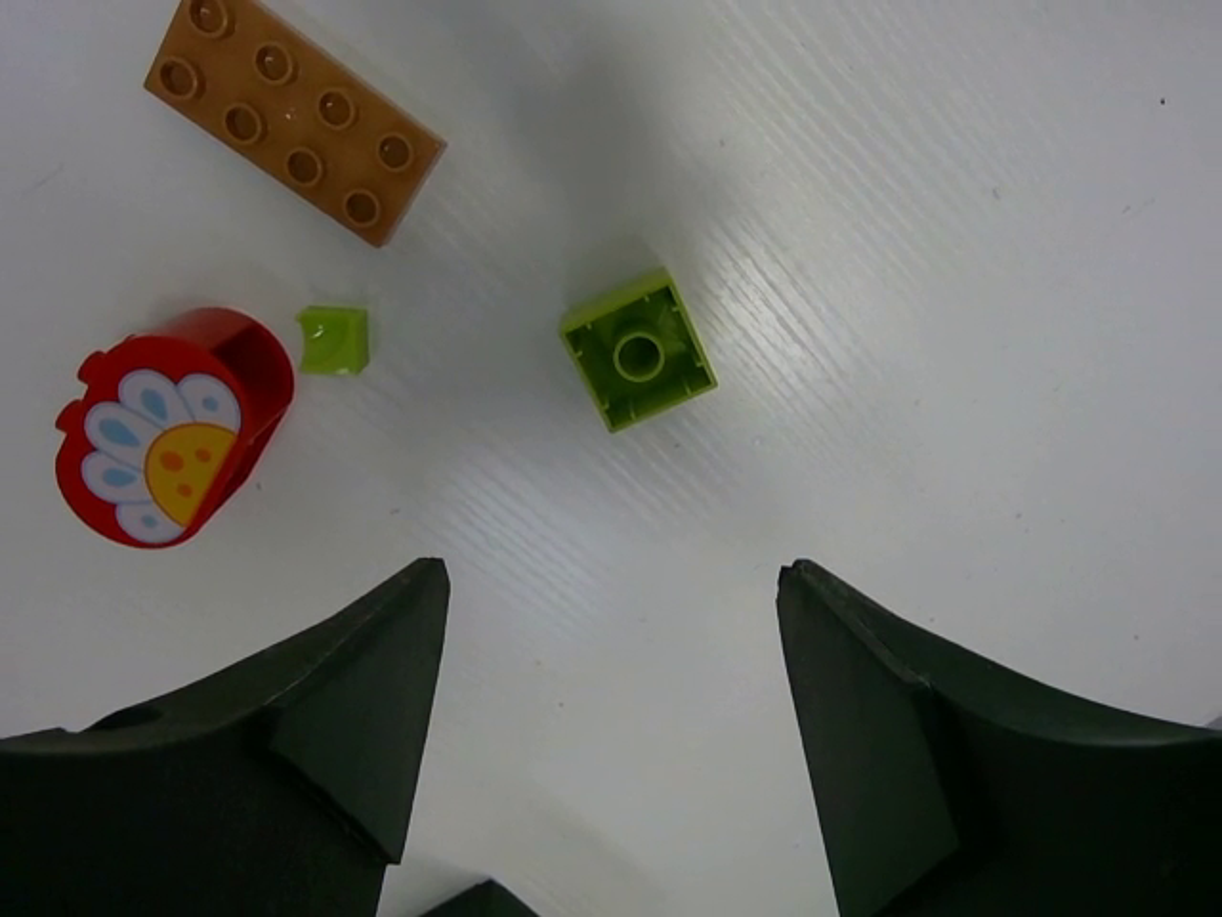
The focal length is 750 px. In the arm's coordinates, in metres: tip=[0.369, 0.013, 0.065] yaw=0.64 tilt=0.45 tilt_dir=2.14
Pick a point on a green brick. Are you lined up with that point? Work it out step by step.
Green brick: at (640, 350)
Going straight down, the gripper lands at: (603, 428)
Offset right in the picture ≈ 0.010 m
Offset up in the picture ≈ 0.028 m
Picture right, in the arm's axes = (cos(yaw), sin(yaw)) = (cos(0.64), sin(0.64)) = (0.802, 0.597)
Picture up, in the arm's axes = (-sin(yaw), cos(yaw)) = (-0.597, 0.802)
Move = offset right × picture right + offset up × picture up = 0.010 × (0.802, 0.597) + 0.028 × (-0.597, 0.802) = (-0.009, 0.028) m
New position = tip + move = (0.369, 0.013) + (-0.009, 0.028) = (0.360, 0.041) m
Length of the move = √((-0.009)² + 0.028²) = 0.029 m
Lined up (within 0.02 m)? 0.029 ≥ 0.02, so no
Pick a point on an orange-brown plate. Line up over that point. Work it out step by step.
Orange-brown plate: at (293, 115)
Going straight down, the gripper lands at: (603, 428)
Offset right in the picture ≈ -0.073 m
Offset up in the picture ≈ 0.086 m
Picture right, in the arm's axes = (cos(yaw), sin(yaw)) = (cos(0.64), sin(0.64)) = (0.802, 0.597)
Picture up, in the arm's axes = (-sin(yaw), cos(yaw)) = (-0.597, 0.802)
Move = offset right × picture right + offset up × picture up = -0.073 × (0.802, 0.597) + 0.086 × (-0.597, 0.802) = (-0.110, 0.025) m
New position = tip + move = (0.369, 0.013) + (-0.110, 0.025) = (0.259, 0.038) m
Length of the move = √((-0.110)² + 0.025²) = 0.113 m
Lined up before moving (within 0.02 m)? 0.113 ≥ 0.02, so no
